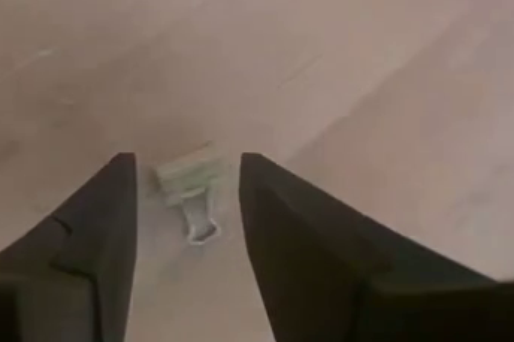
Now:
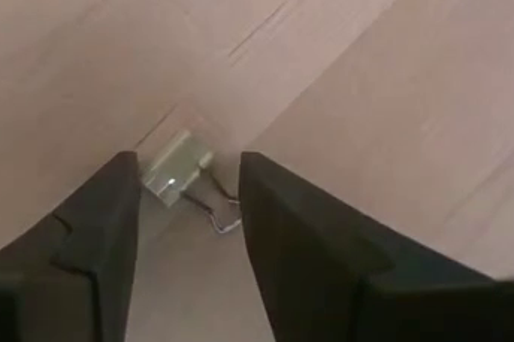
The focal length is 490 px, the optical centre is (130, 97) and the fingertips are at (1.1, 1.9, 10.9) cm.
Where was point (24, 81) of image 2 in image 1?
[81, 105]
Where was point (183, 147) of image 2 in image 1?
[207, 163]
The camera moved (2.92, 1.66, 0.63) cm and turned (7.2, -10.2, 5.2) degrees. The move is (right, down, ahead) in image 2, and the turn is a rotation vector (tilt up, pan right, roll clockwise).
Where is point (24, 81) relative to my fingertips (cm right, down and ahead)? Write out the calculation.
In image 1: (81, 105)
Lens distortion: small
Without the rotation = (81, 105) rotated by (-7.2, 10.2, -5.2) degrees = (172, 168)
Parallax in x = 172 - 24 = 148 px
Pixels from centre = 172 - 130 = 42 px
Depth = (focal length * move right - pixels from centre * move ahead) / parallax = (490 * 2.92 - 42 * 0.63) / 148 = (1430.8 - 26.46) / 148 = 1404.34 / 148 = 9.5 cm
Right of the camera = (x - centre x) * depth / focal length = (24 - 130) * 9.5 / 490 = -2.1 cm
Down from the camera = (y - centre y) * depth / focal length = (81 - 97) * 9.5 / 490 = -0.3 cm
Offset = (right, down, depth) - fingertips = (-2.1, -0.3, 9.5) - (1.1, 1.9, 10.9) = (-3.2, -2.2, -1.4) cm
Between the fingers? no
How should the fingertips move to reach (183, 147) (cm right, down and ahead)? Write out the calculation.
In image 1: (207, 163)
Lens distortion: small
Without the rotation = (207, 163) rotated by (-7.2, 10.2, -5.2) degrees = (312, 220)
Parallax in x = 312 - 183 = 129 px
Pixels from centre = 312 - 130 = 182 px
Depth = (focal length * move right - pixels from centre * move ahead) / parallax = (490 * 2.92 - 182 * 0.63) / 129 = (1430.8 - 114.66) / 129 = 1316.14 / 129 = 10.2 cm
Right of the camera = (x - centre x) * depth / focal length = (183 - 130) * 10.2 / 490 = 1.1 cm
Down from the camera = (y - centre y) * depth / focal length = (147 - 97) * 10.2 / 490 = 1.0 cm
Offset = (right, down, depth) - fingertips = (1.1, 1.0, 10.2) - (1.1, 1.9, 10.9) = (0.0, -0.9, -0.7) cm
Between the fingers? maybe
